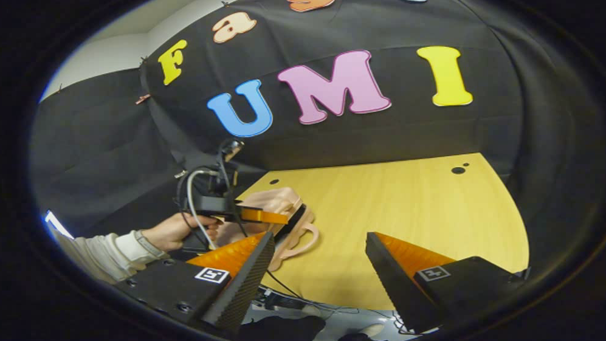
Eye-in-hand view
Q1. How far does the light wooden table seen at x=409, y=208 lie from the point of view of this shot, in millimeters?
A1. Somewhere near 492 mm.

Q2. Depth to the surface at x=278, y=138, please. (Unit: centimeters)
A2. Depth: 84.9 cm.

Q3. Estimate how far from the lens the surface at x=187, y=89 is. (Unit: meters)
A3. Roughly 0.709 m.

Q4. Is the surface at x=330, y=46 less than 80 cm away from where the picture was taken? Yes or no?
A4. yes

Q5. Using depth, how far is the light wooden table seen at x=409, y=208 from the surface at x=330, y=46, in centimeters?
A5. Estimated: 69.0 cm.

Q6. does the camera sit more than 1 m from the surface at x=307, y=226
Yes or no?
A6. no

